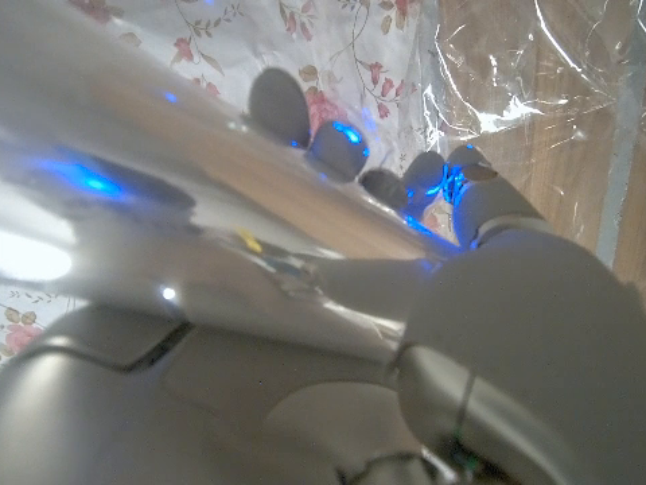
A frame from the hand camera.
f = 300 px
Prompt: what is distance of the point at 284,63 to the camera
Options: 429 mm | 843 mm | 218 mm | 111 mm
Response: 429 mm

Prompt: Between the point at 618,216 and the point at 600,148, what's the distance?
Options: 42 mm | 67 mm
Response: 67 mm

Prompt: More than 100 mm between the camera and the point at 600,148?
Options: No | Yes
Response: Yes

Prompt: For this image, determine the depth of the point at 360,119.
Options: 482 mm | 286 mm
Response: 482 mm

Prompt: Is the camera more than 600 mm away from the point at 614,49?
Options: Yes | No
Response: No

